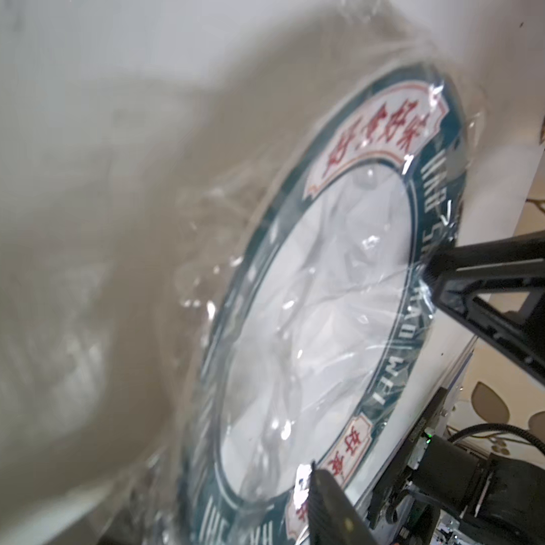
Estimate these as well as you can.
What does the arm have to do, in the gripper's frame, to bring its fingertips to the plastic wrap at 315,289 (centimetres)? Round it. Right: 2 cm, up: 4 cm, forward: 3 cm.
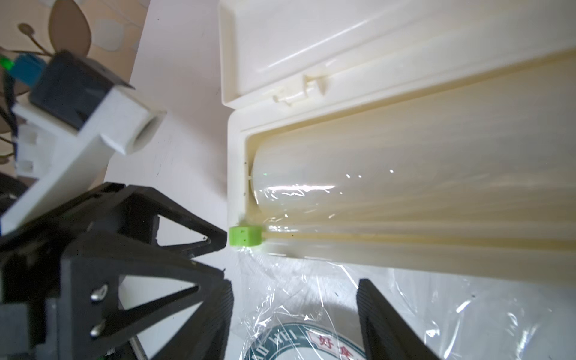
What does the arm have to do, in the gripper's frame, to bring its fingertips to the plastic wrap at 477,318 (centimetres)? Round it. Right: 12 cm, down: 4 cm, forward: 1 cm.
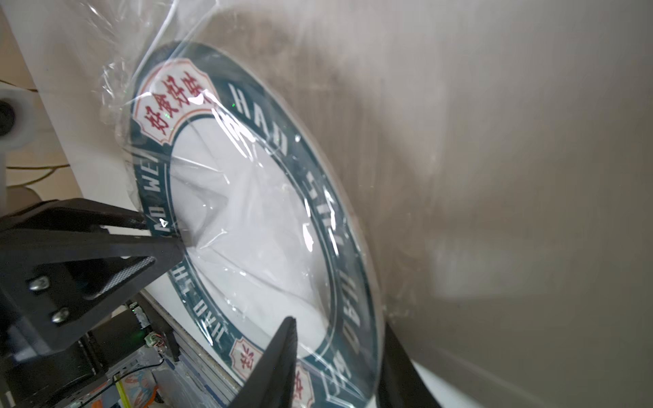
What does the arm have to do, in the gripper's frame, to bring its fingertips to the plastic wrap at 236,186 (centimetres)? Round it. Left: 4 cm, up: 5 cm, forward: 3 cm.
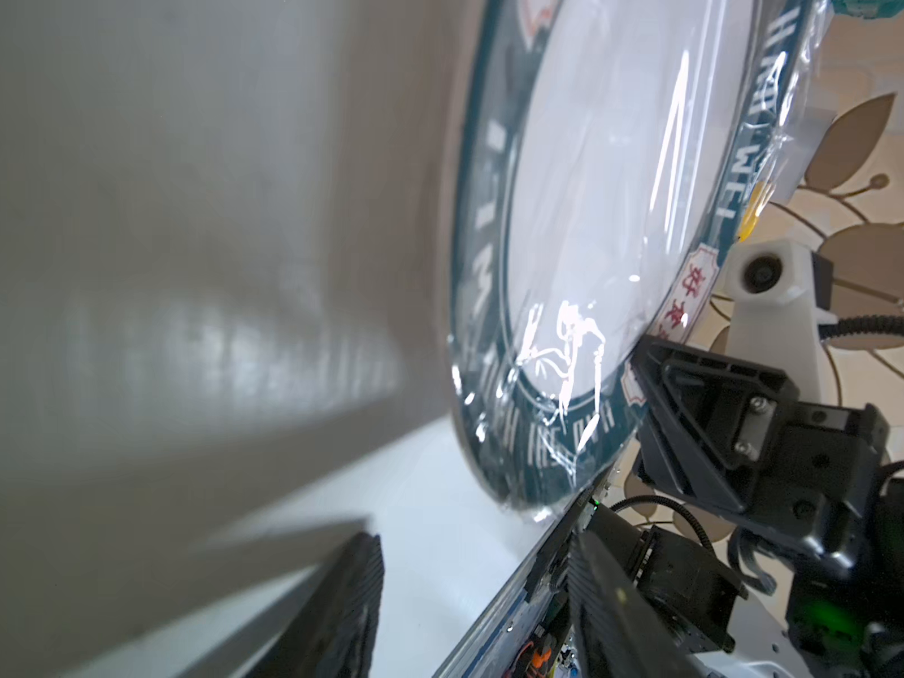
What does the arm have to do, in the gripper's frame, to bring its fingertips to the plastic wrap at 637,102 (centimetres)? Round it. Right: 4 cm, up: 9 cm, forward: 4 cm.
